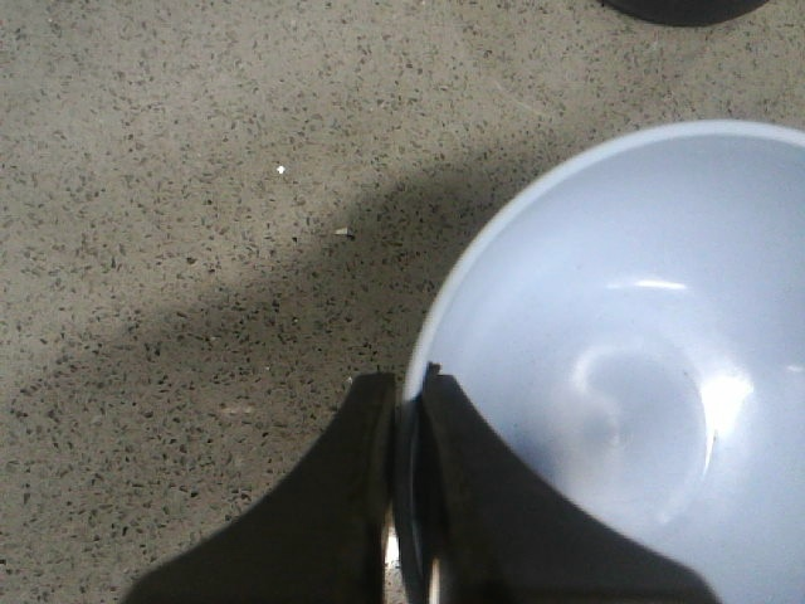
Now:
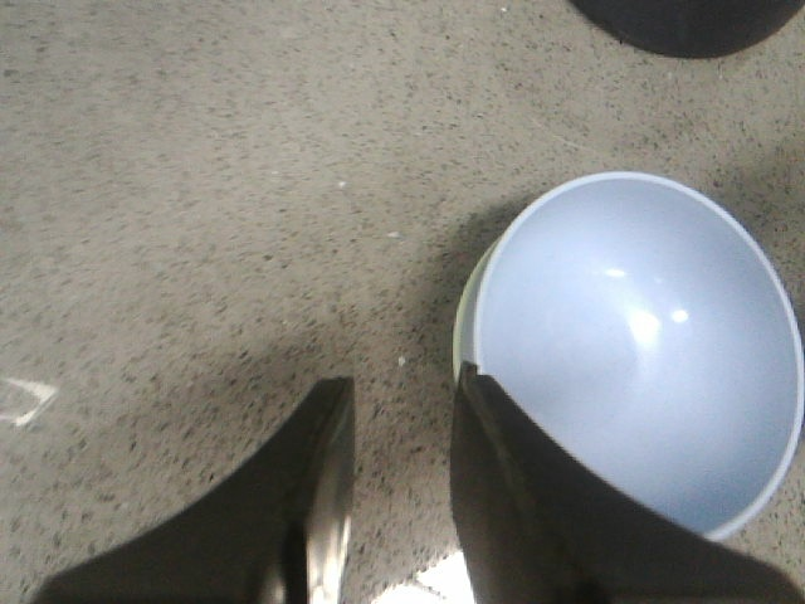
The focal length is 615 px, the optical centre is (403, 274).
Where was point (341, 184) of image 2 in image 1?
[282, 169]
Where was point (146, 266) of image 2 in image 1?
[43, 270]
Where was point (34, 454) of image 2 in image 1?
out of view
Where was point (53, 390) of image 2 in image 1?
out of view
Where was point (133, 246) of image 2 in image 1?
[26, 245]
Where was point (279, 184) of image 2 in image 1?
[207, 168]
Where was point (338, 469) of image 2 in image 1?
on the gripper
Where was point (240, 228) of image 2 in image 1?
[160, 223]
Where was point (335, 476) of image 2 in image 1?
on the gripper
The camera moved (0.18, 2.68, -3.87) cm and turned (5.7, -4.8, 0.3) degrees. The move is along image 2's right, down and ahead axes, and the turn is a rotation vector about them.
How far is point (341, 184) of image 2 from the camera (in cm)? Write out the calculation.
Match in image 1: (282, 169)
Lens distortion: small
Corrected for the turn = (282, 169) rotated by (-5.7, 4.8, -0.3) degrees = (336, 233)
Shift in y = 233 − 184 = 49 px
Pixels from centre = 233 − 274 = -41 px
Depth = (focal length × move down − pixels from centre × move ahead) / shift = (615 × 2.68 − (-41) × (-3.87)) / 49 = (1648.2 − 158.67) / 49 = 1489.53 / 49 = 30.4 cm
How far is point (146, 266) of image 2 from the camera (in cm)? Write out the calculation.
Match in image 1: (43, 270)
Lens distortion: small
Corrected for the turn = (43, 270) rotated by (-5.7, 4.8, -0.3) degrees = (108, 332)
Shift in y = 332 − 266 = 66 px
Pixels from centre = 332 − 274 = 58 px
Depth = (focal length × move down − pixels from centre × move ahead) / shift = (615 × 2.68 − 58 × (-3.87)) / 66 = (1648.2 − (-224.46)) / 66 = 1872.66 / 66 = 28.4 cm
